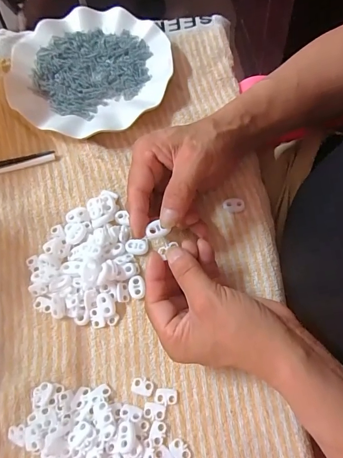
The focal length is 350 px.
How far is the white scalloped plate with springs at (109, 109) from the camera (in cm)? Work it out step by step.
Edges: (7, 72), (173, 72)
True span ~ 19.4 cm
Span in pixels = 173 - 7 = 166 px
Distance = focal length * true span / span in pixels = 350 * 19.4 / 166 = 40.9 cm
